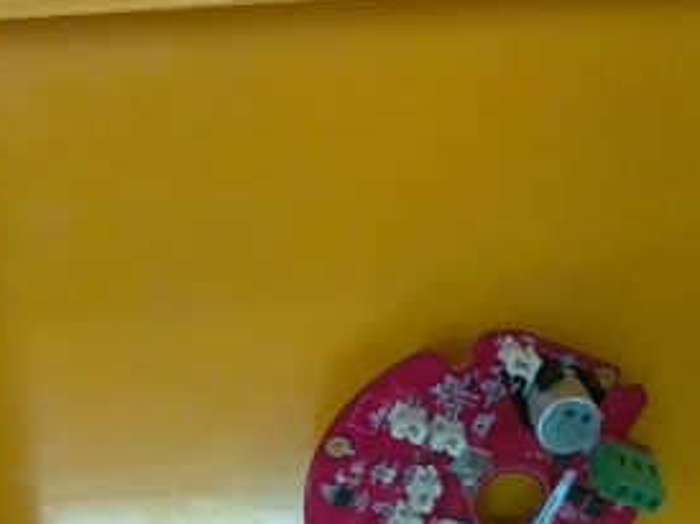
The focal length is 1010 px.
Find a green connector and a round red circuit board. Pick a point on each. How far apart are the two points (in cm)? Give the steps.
Green connector: pixel (629, 476), depth ≈ 25.8 cm
Round red circuit board: pixel (407, 481), depth ≈ 25.3 cm
Offset in the image plane ≈ 5.7 cm
Depth offset = 25.8 - 25.3 = 0.5 cm
Total distance = sqrt(offset in the image plane^2 + depth offset^2) = sqrt(5.7^2 + 0.5^2) = 5.7 cm
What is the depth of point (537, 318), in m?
0.256
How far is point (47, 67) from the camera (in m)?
0.232
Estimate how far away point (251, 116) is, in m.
0.238
